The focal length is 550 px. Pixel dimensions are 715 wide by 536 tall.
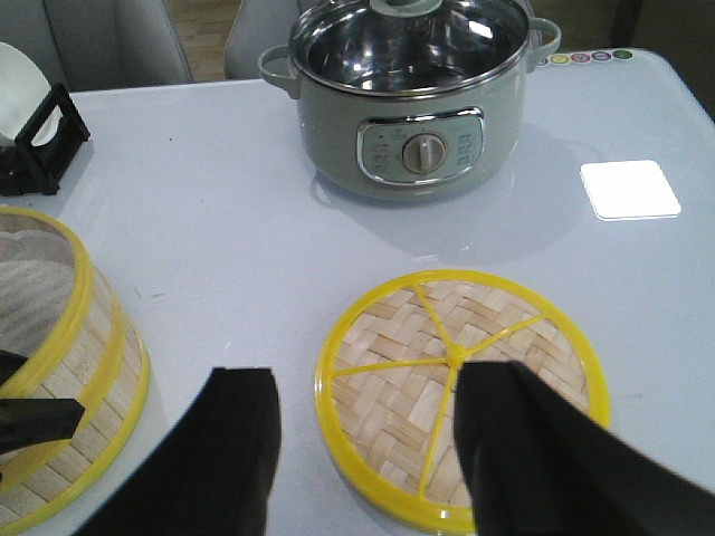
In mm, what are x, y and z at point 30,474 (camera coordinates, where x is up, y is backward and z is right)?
(-144, -365, -213)

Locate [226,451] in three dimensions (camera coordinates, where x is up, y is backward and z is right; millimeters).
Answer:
(-29, -82, -19)

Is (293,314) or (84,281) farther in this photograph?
(293,314)

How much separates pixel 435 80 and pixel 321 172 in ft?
0.522

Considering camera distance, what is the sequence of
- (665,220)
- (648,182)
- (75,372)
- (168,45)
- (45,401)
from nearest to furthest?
1. (45,401)
2. (75,372)
3. (665,220)
4. (648,182)
5. (168,45)

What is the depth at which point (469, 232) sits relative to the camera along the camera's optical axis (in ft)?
1.838

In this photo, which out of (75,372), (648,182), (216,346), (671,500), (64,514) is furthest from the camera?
(648,182)

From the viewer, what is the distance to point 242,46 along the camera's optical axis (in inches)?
32.97

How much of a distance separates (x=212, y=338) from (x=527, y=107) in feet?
1.575

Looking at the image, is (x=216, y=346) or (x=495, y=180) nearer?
(x=216, y=346)

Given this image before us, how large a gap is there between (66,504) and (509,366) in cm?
40.9

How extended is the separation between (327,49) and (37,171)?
0.357 m

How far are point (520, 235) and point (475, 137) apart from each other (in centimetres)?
11.0

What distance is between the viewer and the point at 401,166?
522 mm

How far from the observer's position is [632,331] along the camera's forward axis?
0.467 meters

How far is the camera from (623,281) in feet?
1.650

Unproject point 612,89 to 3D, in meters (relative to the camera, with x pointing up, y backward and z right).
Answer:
(0.212, -0.711, 0.332)

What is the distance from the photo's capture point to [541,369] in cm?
41.6

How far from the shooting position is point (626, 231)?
544mm

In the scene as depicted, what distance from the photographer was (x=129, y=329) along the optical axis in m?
0.456

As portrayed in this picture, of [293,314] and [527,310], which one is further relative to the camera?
[293,314]

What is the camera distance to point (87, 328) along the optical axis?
1.247 feet

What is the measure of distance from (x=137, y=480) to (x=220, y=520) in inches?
0.57
